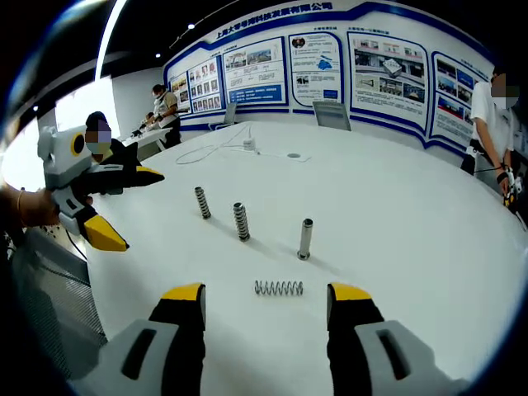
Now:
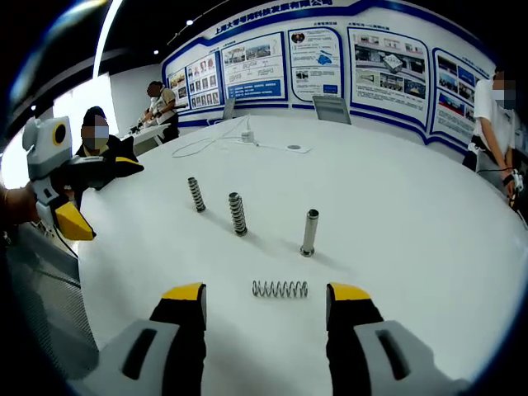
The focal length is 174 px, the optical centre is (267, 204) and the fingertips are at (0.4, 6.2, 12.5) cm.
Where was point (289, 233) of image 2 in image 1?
[288, 239]
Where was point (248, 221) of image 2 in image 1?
[251, 228]
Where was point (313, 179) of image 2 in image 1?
[311, 187]
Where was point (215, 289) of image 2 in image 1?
[221, 289]
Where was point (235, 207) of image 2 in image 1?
[239, 216]
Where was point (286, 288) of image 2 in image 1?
[285, 287]
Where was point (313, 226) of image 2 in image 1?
[308, 233]
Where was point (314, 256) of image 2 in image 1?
[310, 260]
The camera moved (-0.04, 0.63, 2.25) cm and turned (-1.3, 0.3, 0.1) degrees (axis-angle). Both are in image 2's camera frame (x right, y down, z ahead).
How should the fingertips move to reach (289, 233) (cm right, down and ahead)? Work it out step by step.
In image 1: (288, 239)
Lens distortion: small
With the camera's turn undone = (288, 239) rotated by (1.3, -0.3, -0.1) degrees = (287, 235)
Disparity in x = 287 - 289 = -2 px, too small to triangulate
Estimated depth ≈ 21.7 cm
Right of the camera ≈ 2.9 cm
Down from the camera ≈ 3.8 cm
Offset = (right, down, depth) - fingertips = (2.9, 3.8, 21.7) - (0.4, 6.2, 12.5) = (2.5, -2.4, 9.2) cm
If I closed now, would that point be between the fingertips? no
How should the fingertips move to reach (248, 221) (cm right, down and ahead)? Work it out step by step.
In image 1: (251, 228)
Lens distortion: small
With the camera's turn undone = (251, 228) rotated by (1.3, -0.3, -0.1) degrees = (250, 224)
Disparity in y = 224 - 221 = 3 px, too small to triangulate
Estimated depth ≈ 24.1 cm
Right of the camera = (x - centre x) × depth / focal length = (248 - 267) × 24.1 / 174 = -2.6 cm
Down from the camera = (y - centre y) × depth / focal length = (221 - 204) × 24.1 / 174 = 2.4 cm
Offset = (right, down, depth) - fingertips = (-2.6, 2.4, 24.1) - (0.4, 6.2, 12.5) = (-3.0, -3.8, 11.6) cm
If I closed now, would that point be between the fingertips? no
